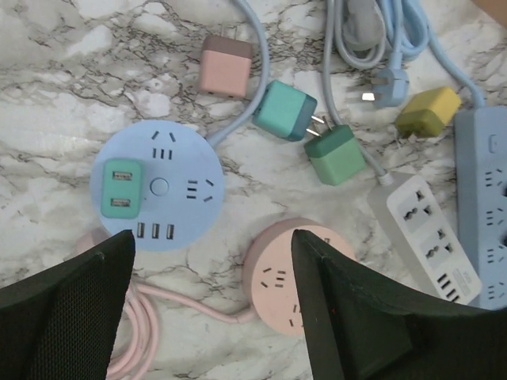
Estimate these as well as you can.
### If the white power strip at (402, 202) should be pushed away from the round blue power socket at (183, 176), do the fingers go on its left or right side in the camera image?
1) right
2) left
2) left

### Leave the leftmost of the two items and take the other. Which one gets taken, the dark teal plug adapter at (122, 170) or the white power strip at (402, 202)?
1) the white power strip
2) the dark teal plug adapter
1) the white power strip

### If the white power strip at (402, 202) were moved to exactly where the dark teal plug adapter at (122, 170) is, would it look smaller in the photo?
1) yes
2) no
2) no

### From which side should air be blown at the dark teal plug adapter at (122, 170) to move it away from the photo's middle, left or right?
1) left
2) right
2) right

